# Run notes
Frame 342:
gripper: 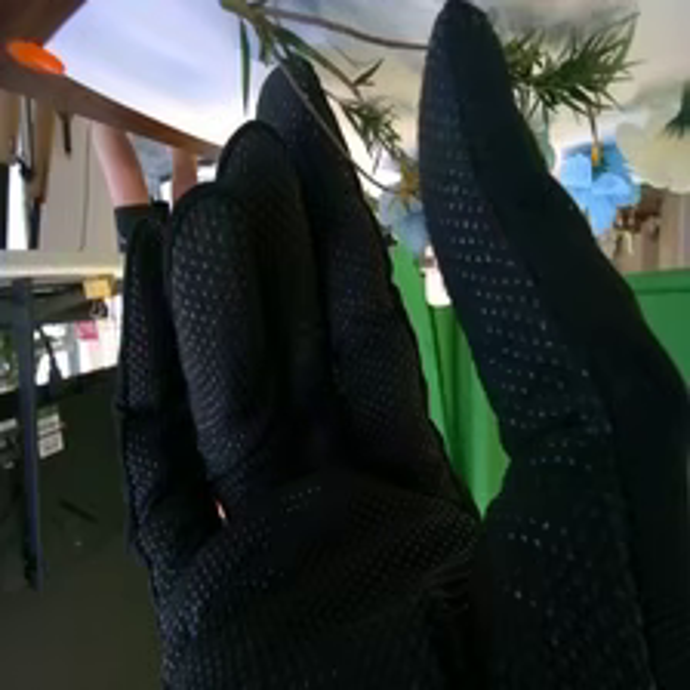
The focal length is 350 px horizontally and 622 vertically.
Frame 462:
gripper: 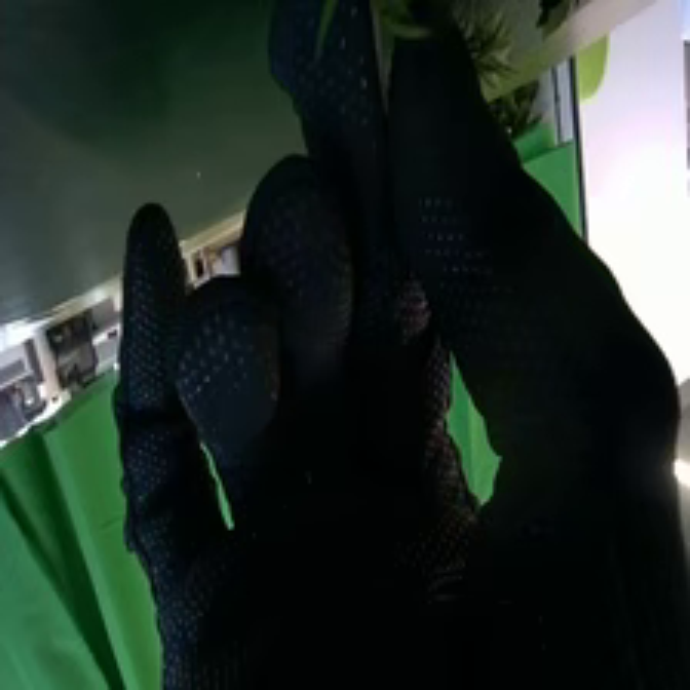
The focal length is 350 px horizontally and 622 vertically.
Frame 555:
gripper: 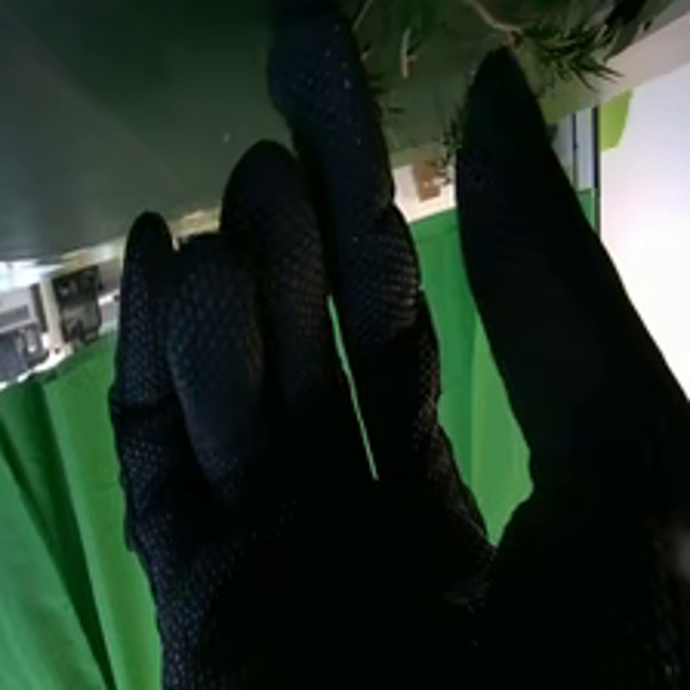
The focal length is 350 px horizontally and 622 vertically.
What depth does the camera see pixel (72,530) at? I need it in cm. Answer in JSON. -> {"estimate_cm": 86.4}
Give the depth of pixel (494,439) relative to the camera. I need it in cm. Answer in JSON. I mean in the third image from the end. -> {"estimate_cm": 92.3}
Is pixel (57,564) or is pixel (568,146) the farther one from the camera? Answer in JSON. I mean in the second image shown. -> {"estimate": "pixel (568,146)"}
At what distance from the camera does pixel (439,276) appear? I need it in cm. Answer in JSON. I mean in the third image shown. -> {"estimate_cm": 101.2}
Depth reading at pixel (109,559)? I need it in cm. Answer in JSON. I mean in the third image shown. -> {"estimate_cm": 88.6}
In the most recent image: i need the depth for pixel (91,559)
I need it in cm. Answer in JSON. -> {"estimate_cm": 87.3}
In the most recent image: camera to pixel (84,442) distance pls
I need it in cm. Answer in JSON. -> {"estimate_cm": 83.4}
